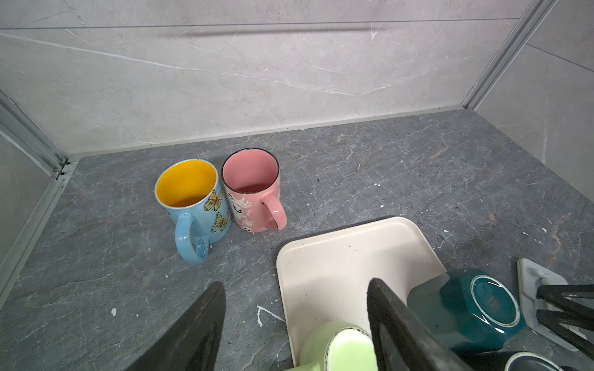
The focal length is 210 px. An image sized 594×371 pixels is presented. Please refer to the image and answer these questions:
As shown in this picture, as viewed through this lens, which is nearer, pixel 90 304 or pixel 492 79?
pixel 90 304

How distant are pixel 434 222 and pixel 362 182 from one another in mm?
155

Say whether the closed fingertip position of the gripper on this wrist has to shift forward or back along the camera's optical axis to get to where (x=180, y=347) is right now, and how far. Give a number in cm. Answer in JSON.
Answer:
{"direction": "back", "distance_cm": 3.1}

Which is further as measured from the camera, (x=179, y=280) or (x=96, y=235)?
(x=96, y=235)

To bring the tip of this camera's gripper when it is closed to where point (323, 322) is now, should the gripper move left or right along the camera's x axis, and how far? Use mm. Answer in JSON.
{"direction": "right", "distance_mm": 38}

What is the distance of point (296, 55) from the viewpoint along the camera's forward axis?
0.469m

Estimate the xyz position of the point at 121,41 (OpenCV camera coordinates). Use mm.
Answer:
(-317, -226, 374)

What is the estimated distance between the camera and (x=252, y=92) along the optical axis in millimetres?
502

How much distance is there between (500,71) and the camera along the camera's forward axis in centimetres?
63.2

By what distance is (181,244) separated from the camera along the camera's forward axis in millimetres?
262

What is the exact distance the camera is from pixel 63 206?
38.9 centimetres

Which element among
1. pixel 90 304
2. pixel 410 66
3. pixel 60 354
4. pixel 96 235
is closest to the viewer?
pixel 60 354

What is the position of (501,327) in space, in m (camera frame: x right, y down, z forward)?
(0.206, 0.143, 0.209)

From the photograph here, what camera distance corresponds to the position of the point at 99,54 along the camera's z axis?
0.379 meters

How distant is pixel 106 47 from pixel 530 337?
81.5cm

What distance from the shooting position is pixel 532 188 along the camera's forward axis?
48.4 cm

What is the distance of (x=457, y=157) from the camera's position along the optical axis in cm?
53.6

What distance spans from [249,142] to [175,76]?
19.9cm

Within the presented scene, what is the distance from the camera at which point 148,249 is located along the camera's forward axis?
348mm

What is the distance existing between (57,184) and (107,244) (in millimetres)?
222

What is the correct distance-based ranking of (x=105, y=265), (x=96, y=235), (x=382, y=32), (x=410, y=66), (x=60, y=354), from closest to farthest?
(x=60, y=354) < (x=105, y=265) < (x=96, y=235) < (x=382, y=32) < (x=410, y=66)

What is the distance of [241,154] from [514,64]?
2.690 feet

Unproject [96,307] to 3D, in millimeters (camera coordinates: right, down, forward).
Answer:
(-285, 175, 295)

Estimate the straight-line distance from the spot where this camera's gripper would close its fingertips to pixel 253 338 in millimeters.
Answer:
252

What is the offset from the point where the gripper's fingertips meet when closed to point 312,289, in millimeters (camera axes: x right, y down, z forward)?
(25, 113, 228)

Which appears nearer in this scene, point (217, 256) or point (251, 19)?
point (217, 256)

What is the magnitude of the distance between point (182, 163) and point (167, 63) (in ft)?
0.758
